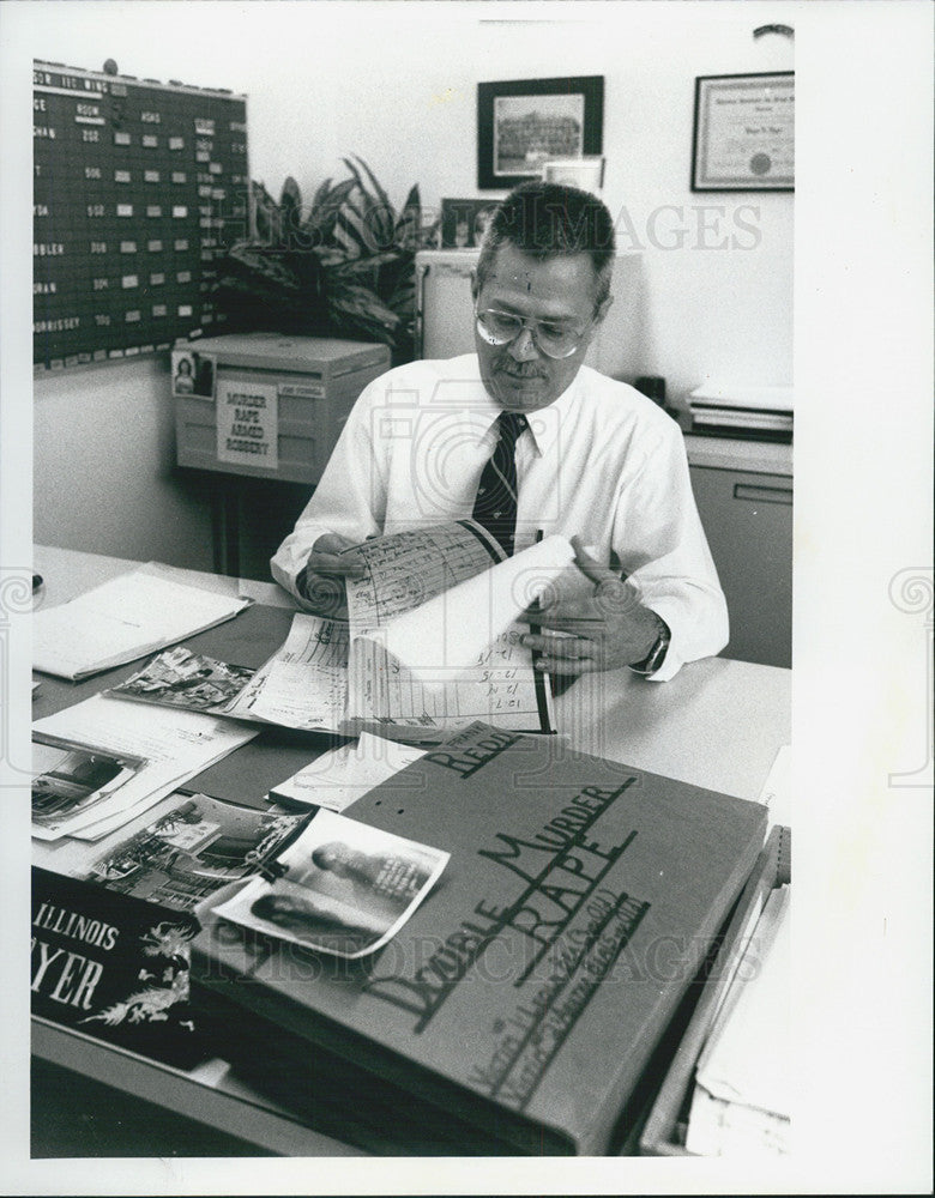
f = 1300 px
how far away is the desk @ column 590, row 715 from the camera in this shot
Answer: About 119.0 cm.
